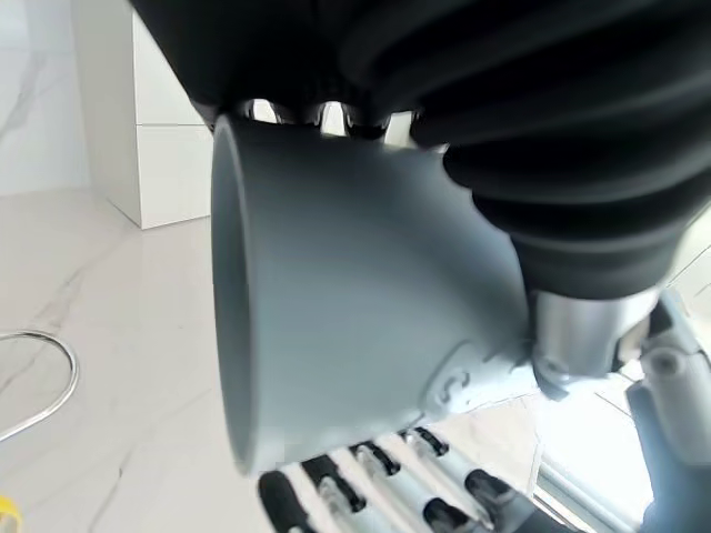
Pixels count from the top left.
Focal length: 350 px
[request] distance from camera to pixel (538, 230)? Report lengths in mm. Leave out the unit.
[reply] 64
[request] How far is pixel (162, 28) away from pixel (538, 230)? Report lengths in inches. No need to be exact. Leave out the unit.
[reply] 3
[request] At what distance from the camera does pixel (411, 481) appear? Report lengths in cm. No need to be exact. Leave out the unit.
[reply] 14
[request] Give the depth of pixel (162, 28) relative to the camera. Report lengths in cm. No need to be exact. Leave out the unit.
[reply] 6
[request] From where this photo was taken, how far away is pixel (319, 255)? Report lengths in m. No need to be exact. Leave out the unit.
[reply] 0.08
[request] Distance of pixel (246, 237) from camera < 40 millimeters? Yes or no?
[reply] no
